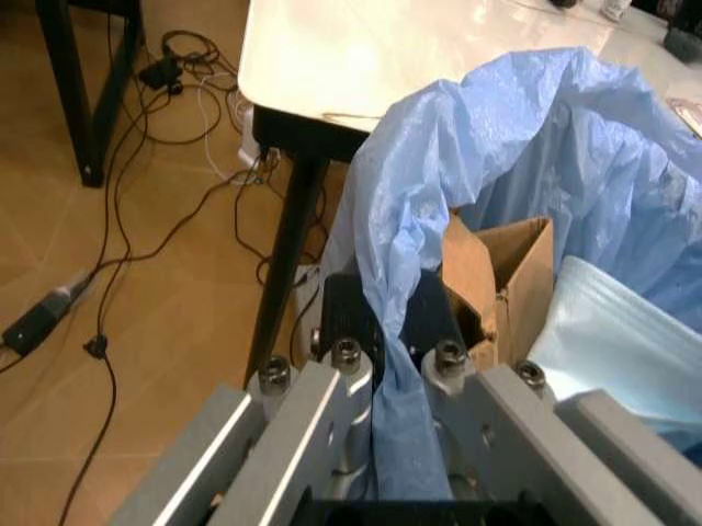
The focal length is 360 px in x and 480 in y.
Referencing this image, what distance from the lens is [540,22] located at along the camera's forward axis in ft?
2.463

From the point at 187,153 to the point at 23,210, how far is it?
0.490 meters

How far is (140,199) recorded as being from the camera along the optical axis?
3.807 feet

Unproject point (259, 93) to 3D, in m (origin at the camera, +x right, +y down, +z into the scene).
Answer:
(-0.091, -0.133, 0.361)

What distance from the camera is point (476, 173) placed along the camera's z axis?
0.549 feet

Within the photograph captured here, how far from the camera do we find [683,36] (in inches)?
36.02

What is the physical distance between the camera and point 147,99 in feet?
4.566

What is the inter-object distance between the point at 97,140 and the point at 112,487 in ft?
2.708

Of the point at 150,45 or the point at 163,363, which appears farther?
the point at 150,45

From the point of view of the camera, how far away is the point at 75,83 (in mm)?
952

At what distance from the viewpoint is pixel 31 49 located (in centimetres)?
135.8

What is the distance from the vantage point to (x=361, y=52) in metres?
0.462

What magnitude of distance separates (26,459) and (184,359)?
1.128ft

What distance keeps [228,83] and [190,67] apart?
0.174m

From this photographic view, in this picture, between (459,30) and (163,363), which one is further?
(163,363)

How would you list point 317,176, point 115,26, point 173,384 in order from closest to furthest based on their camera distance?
point 317,176
point 173,384
point 115,26

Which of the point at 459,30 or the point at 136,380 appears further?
the point at 136,380

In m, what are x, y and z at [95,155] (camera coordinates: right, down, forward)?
(-0.781, -0.259, 1.085)

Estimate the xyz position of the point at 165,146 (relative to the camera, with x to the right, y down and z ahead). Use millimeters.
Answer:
(-677, -333, 1298)

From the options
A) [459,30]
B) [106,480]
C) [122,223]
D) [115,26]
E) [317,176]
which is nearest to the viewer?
[317,176]

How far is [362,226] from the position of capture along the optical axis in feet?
0.439

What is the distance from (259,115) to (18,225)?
108.0 cm

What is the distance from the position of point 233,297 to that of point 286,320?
6.73 inches
